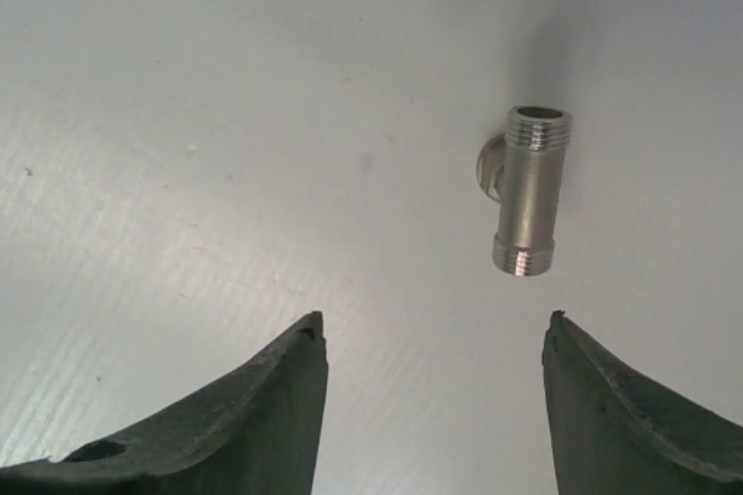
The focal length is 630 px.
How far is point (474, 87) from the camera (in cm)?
20.8
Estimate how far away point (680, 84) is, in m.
0.220
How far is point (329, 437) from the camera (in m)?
0.264
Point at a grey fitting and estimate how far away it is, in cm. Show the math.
Position in the image: (522, 157)
Edge pixels: (506, 271), (530, 106)
Size in pixels = √((530 - 506)² + (271 - 106)²) = 167 px
Real size ≈ 5.4 cm
Depth = focal length × real size / size in pixels = 630 × 5.4 / 167 = 20.4 cm
